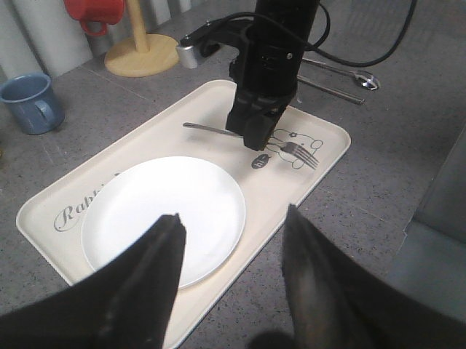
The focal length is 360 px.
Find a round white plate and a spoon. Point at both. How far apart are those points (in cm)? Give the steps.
Round white plate: at (190, 187), depth ≈ 45.2 cm
Spoon: at (365, 79), depth ≈ 60.3 cm
Offset across the image ≈ 32.4 cm
Depth offset = 60.3 - 45.2 = 15.1 cm
Straight-line distance = sqrt(offset across the image^2 + depth offset^2) = sqrt(32.4^2 + 15.1^2) = 35.7 cm
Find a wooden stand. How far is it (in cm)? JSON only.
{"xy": [143, 54], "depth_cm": 69.2}
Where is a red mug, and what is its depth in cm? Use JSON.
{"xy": [105, 12], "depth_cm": 58.2}
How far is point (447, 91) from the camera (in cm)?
57.4
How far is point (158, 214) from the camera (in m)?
0.426
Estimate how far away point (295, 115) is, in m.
0.547
